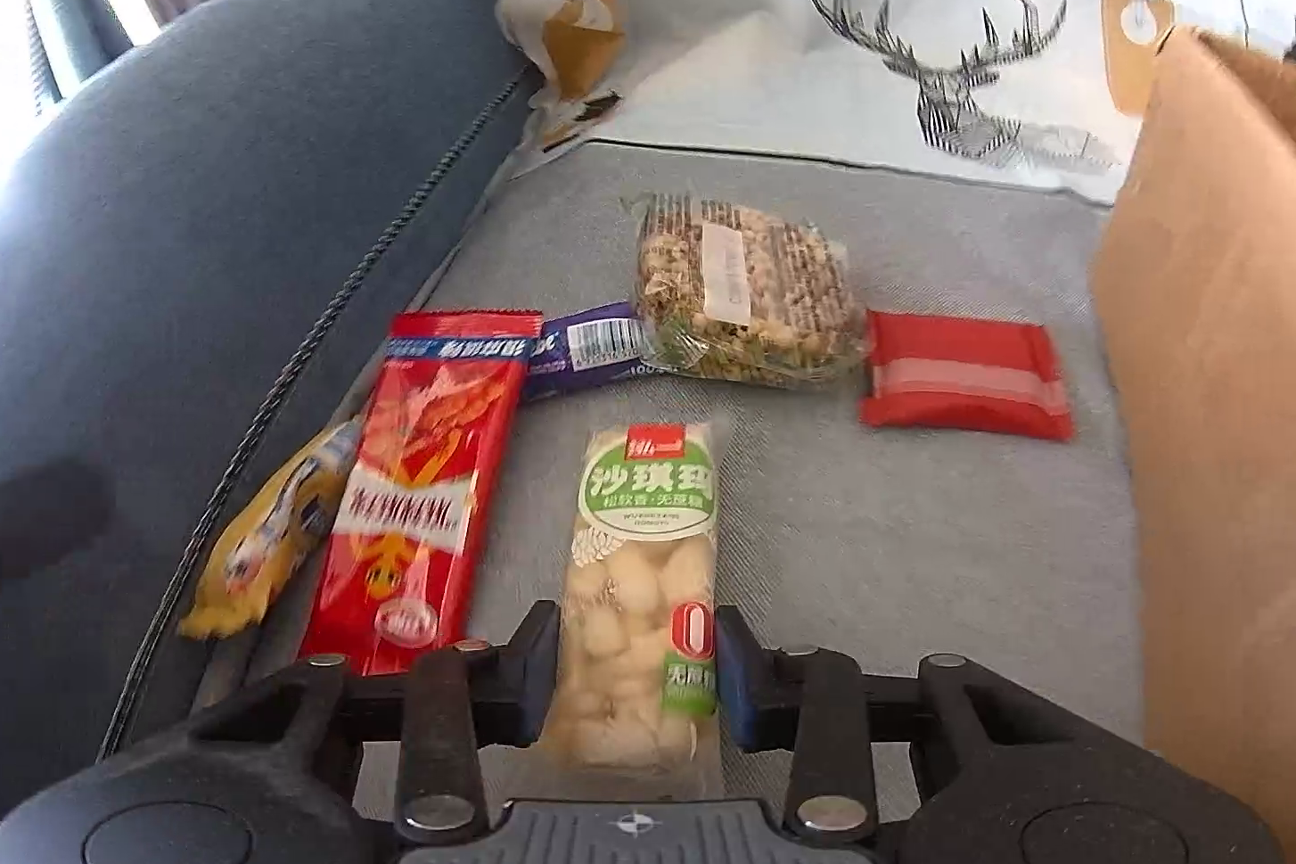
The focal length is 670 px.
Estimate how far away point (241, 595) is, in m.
0.177
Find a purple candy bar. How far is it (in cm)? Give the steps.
Location: (596, 346)
Opposite edges: (575, 314), (591, 386)
Span in pixels = sqrt((591 - 575)^2 + (386 - 314)^2) = 74 px
Real span ≈ 2.7 cm
Distance from the camera = focal length * real span / span in pixels = 670 * 2.7 / 74 = 24.4 cm
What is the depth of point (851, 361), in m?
0.210
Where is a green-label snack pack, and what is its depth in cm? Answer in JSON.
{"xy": [635, 696], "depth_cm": 12.2}
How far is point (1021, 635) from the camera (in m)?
0.168
